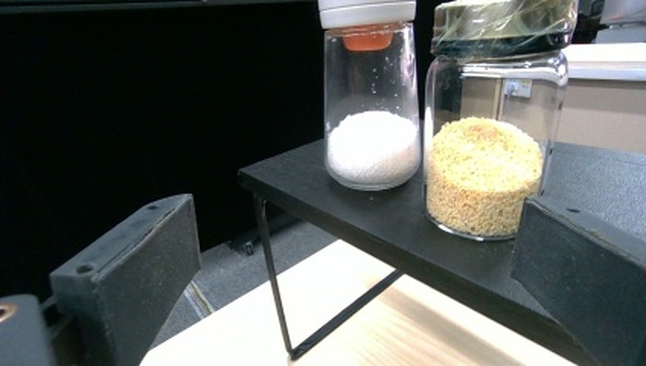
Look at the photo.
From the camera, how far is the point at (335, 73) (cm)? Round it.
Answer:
20
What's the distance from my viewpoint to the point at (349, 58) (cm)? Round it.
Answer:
19
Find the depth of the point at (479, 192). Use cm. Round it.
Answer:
15
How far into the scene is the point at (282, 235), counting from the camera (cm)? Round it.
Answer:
163
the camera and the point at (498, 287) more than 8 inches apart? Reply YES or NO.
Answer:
NO
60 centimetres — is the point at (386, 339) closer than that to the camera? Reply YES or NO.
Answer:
YES
